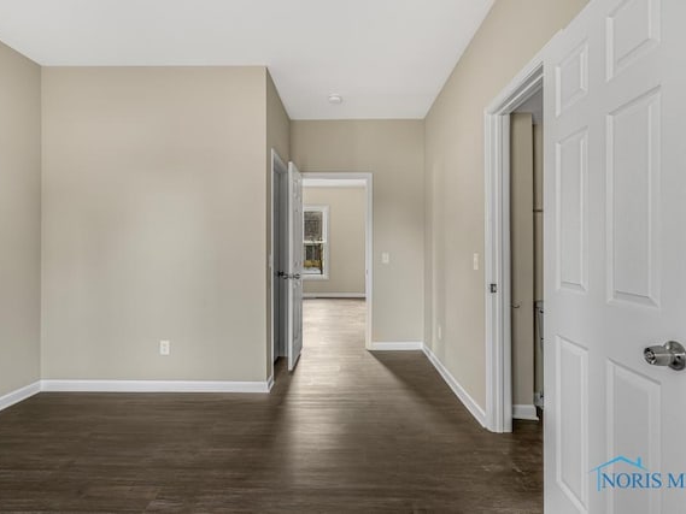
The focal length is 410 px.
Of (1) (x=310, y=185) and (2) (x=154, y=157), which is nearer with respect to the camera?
(2) (x=154, y=157)

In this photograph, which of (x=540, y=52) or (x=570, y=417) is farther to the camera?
(x=540, y=52)

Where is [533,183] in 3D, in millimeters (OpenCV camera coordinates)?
(1345, -520, 2919)

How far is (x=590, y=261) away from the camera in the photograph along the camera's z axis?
4.73 feet

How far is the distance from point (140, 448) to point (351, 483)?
132cm

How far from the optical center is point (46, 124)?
346cm

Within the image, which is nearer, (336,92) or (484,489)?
(484,489)

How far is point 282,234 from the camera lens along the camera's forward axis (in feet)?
15.2

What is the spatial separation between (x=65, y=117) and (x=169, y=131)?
89 cm

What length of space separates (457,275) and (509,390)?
104 cm

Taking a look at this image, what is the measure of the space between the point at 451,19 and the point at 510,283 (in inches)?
71.9

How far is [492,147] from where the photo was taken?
2.69m

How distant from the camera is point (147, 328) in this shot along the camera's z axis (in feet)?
11.4

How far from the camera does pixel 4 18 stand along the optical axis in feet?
8.99

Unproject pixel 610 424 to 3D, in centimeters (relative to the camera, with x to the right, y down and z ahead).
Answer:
(87, 54, 134)

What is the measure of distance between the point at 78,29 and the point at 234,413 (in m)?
2.95

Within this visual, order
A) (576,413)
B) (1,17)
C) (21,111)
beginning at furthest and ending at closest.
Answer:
(21,111), (1,17), (576,413)

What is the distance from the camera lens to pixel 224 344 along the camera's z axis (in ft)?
11.4

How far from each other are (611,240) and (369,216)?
3.60m

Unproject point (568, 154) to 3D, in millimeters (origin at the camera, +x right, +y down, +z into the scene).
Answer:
(865, -393, 1586)

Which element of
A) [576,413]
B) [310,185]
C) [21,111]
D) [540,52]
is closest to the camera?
[576,413]

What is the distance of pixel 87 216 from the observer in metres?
3.46

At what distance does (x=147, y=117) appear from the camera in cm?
346
